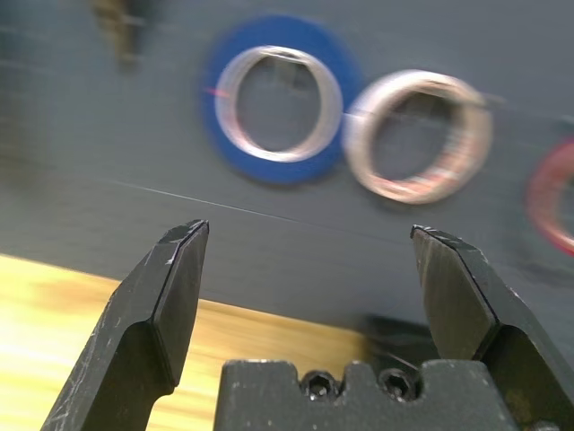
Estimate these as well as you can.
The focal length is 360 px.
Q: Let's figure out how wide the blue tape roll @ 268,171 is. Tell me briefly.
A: From the image, the width of the blue tape roll @ 268,171 is estimated at 84 millimeters.
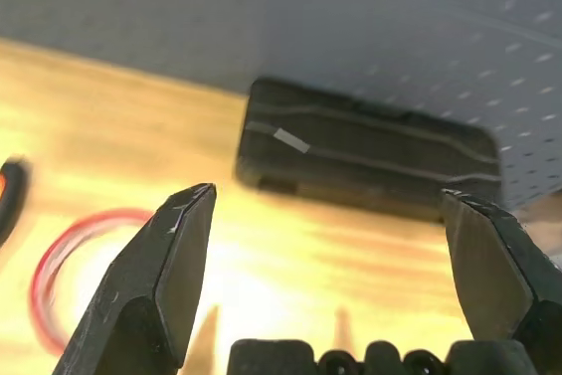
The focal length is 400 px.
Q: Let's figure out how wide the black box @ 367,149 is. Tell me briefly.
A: From the image, the width of the black box @ 367,149 is estimated at 81 millimeters.
